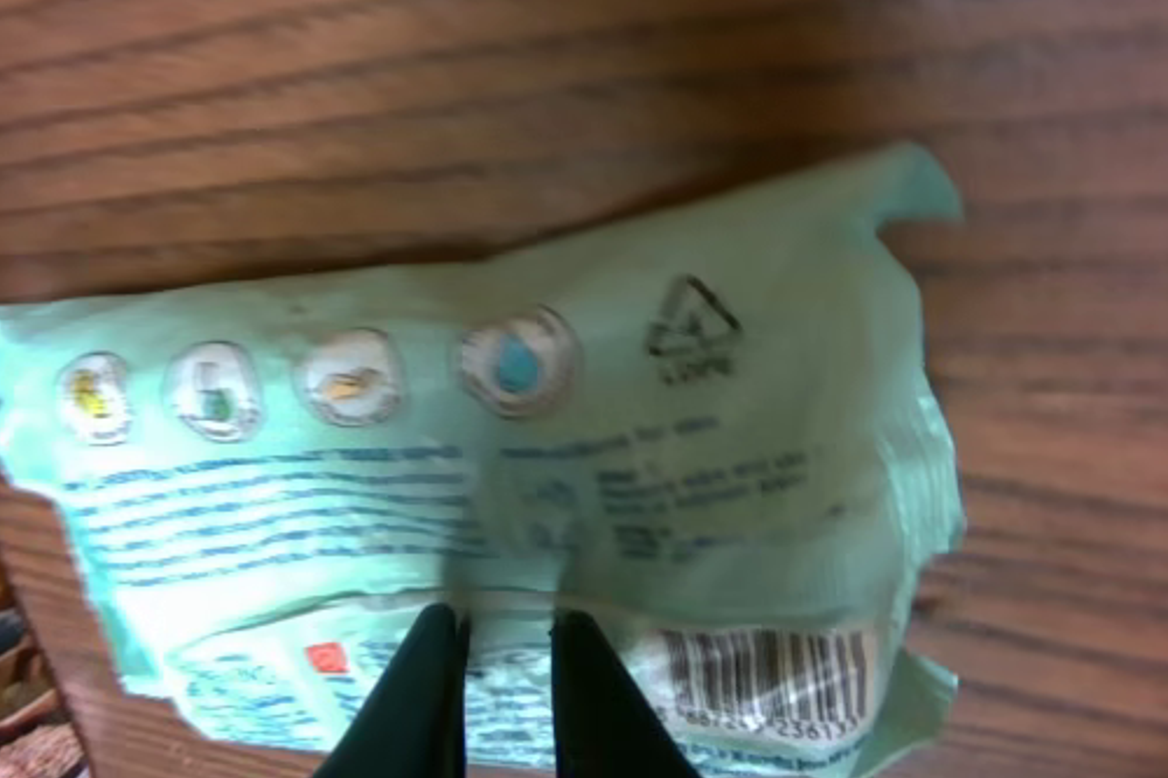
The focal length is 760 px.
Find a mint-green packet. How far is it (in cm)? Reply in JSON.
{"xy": [489, 424], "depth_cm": 8.7}
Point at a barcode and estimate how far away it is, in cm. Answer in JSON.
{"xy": [783, 671], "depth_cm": 8.9}
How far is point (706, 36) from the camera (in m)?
0.085
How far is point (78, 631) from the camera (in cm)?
15.4
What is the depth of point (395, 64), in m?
0.095
